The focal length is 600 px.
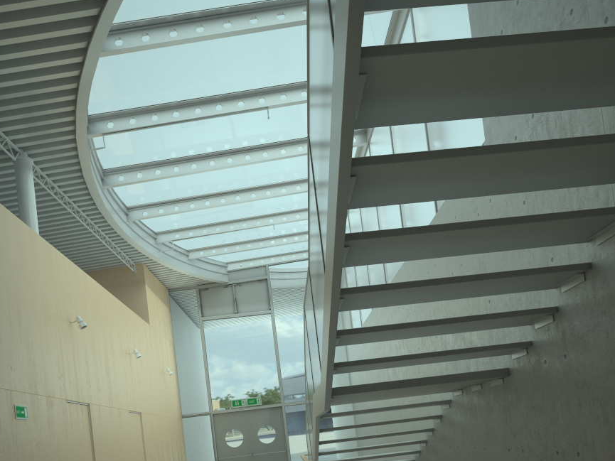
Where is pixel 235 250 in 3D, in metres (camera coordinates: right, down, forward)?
(-1.80, 0.52, 15.69)

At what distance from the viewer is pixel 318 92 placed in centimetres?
335

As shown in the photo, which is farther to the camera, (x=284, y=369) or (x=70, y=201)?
(x=284, y=369)

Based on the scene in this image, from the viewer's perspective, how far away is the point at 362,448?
25.4ft

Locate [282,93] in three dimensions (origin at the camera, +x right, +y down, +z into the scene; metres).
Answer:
(-0.34, -1.81, 9.34)

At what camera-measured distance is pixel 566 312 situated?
3.92 metres

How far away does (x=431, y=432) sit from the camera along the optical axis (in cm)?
753

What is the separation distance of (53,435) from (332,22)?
6.23 m

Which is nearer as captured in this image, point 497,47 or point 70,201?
point 497,47

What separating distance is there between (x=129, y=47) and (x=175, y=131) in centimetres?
243

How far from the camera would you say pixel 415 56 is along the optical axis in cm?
233

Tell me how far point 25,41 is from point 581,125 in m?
5.24

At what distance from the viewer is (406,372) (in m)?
8.89

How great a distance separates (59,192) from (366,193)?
26.1 feet

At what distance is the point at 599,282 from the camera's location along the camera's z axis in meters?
3.53

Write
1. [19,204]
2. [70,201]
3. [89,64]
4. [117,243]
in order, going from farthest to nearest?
[117,243]
[70,201]
[19,204]
[89,64]

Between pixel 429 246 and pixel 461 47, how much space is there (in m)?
1.26

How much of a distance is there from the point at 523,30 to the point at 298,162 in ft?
24.2

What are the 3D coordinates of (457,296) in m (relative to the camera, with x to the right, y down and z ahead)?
(0.97, 0.42, 3.95)

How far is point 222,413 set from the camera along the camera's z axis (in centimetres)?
1601

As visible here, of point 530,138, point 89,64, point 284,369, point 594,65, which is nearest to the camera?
point 594,65

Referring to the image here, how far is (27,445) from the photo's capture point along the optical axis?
6204 mm
